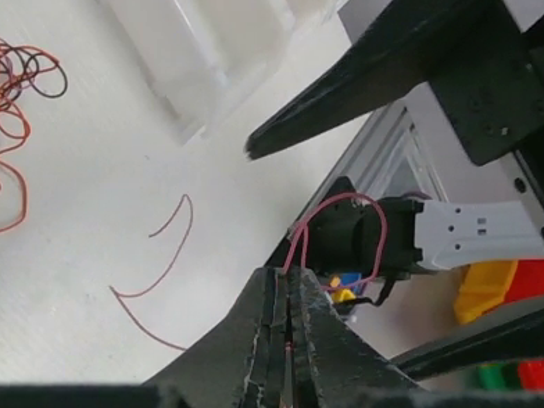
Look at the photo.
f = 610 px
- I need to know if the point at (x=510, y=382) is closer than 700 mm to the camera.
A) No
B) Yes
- A
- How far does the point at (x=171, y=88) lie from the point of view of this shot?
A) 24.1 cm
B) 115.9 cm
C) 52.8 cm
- C
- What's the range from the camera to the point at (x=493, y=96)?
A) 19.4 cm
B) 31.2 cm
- A
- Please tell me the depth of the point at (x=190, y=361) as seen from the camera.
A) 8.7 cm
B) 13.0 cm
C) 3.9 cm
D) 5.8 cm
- A
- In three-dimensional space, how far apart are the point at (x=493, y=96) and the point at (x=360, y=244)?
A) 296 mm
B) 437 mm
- B
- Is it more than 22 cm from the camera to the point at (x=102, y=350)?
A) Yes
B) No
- A
